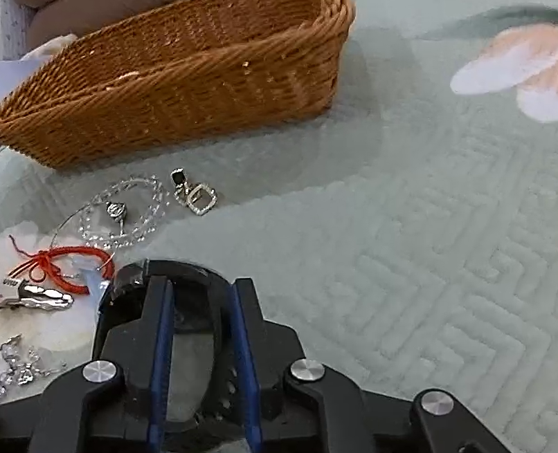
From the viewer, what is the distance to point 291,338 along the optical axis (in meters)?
0.095

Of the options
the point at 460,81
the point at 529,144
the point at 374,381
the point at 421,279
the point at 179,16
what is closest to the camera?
the point at 374,381

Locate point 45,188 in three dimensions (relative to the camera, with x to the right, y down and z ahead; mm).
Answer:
(-182, -27, 297)

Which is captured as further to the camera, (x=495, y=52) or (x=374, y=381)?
(x=495, y=52)

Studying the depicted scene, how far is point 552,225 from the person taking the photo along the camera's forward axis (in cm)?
15.0

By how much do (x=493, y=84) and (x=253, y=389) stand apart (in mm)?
232

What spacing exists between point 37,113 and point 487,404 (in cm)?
28.1

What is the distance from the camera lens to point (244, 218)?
0.680ft

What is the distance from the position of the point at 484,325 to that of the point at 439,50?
217 mm

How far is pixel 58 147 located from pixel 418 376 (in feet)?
0.908

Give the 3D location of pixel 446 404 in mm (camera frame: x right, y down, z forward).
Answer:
(33, 34, 72)

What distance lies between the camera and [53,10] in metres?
0.669

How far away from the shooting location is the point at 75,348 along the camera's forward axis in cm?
17.4

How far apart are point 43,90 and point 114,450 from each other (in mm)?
363

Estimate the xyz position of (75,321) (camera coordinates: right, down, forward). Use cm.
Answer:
(-9.7, 4.9, 18.7)

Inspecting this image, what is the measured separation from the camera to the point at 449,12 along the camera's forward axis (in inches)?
12.52

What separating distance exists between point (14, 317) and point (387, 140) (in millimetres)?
224

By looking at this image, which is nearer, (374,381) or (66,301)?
(374,381)

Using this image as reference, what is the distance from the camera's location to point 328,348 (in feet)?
0.478

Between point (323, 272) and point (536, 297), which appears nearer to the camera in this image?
point (536, 297)

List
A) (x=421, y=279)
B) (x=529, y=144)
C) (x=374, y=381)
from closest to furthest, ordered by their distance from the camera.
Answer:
(x=374, y=381) < (x=421, y=279) < (x=529, y=144)

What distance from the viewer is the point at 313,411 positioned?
0.250 feet

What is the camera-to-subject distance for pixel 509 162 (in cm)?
18.0
